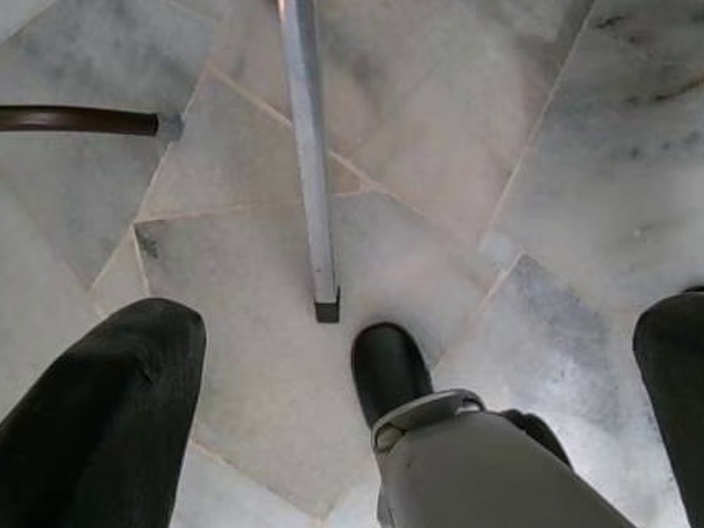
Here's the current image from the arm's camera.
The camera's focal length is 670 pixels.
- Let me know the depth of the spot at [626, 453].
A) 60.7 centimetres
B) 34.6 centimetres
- A
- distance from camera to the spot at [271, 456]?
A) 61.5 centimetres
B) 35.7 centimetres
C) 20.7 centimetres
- A
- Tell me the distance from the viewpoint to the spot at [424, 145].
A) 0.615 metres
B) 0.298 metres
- A
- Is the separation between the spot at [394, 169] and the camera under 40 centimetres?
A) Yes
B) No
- B
